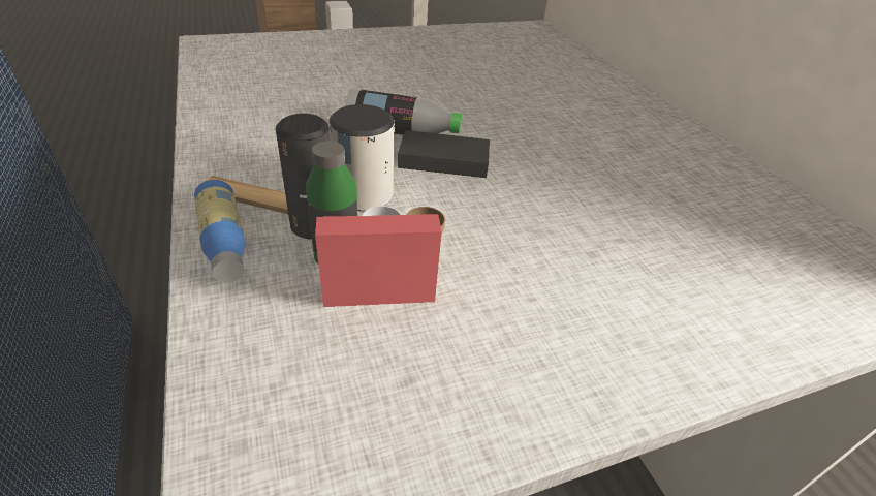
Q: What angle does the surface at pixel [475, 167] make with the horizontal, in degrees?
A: 89
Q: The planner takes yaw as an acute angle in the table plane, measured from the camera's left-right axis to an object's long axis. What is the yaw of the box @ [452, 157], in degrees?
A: 6
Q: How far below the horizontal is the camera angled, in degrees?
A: 41
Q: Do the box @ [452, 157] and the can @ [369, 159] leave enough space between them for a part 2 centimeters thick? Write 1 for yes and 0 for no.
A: 1
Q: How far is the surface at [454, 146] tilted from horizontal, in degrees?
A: 0
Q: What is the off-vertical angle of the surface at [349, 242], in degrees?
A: 0
